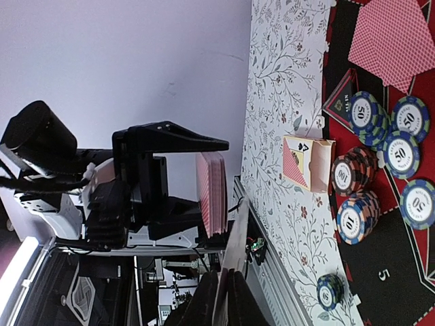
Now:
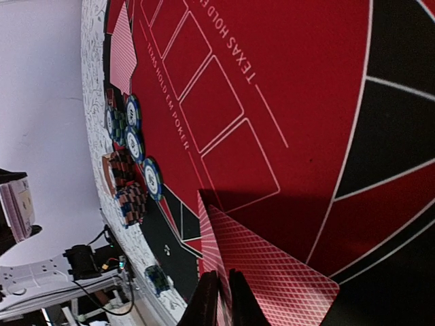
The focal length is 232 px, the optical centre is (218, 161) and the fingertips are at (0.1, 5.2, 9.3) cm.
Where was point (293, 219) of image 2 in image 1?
out of view
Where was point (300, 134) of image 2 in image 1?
out of view
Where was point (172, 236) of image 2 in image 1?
[412, 269]
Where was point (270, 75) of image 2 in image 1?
out of view
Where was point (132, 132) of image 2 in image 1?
[410, 142]
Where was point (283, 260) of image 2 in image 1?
out of view
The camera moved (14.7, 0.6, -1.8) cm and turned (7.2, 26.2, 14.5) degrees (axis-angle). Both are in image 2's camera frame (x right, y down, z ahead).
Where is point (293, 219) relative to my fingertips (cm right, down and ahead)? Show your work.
Match in image 1: out of view, so can't triangulate
Depth ≈ 9.0 cm
Right of the camera ≈ 3.0 cm
Down from the camera ≈ 2.4 cm
From the fingertips = (right, down, depth) - fingertips = (3.0, 2.4, 9.0) - (0.1, 5.2, 9.3) = (2.9, -2.8, -0.3) cm
Between the fingers? no
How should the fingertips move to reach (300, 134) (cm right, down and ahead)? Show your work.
Match in image 1: out of view, so can't triangulate
Depth ≈ 7.9 cm
Right of the camera = (x - centre x) * depth / focal length = (300 - 218) * 7.9 / 232 = 2.8 cm
Down from the camera = (y - centre y) * depth / focal length = (134 - 161) * 7.9 / 232 = -0.9 cm
From the fingertips = (right, down, depth) - fingertips = (2.8, -0.9, 7.9) - (0.1, 5.2, 9.3) = (2.7, -6.1, -1.4) cm
Between the fingers? no
